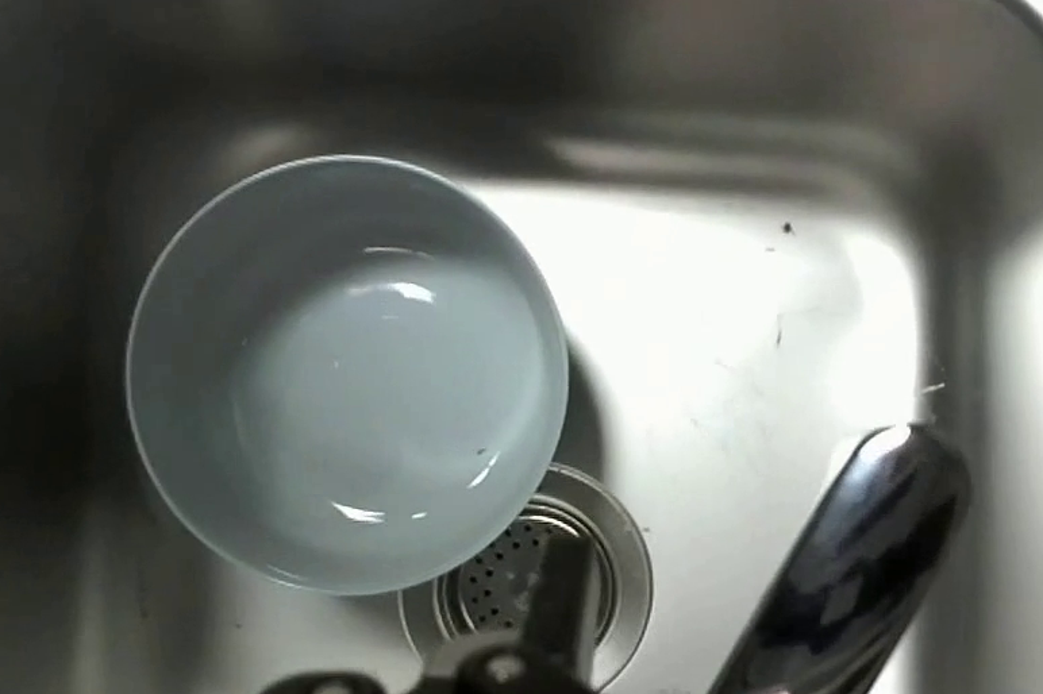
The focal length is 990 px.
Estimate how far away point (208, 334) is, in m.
0.441
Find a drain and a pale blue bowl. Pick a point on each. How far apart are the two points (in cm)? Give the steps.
Drain: pixel (469, 602), depth ≈ 47.5 cm
Pale blue bowl: pixel (350, 353), depth ≈ 47.1 cm
Gap across the image ≈ 13.2 cm
Depth gap = 47.5 − 47.1 = 0.4 cm
Total distance = √(gap across the image² + depth gap²) = √(13.2² + 0.4²) = 13.2 cm
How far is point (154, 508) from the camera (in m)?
0.464
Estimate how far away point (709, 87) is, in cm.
45.1
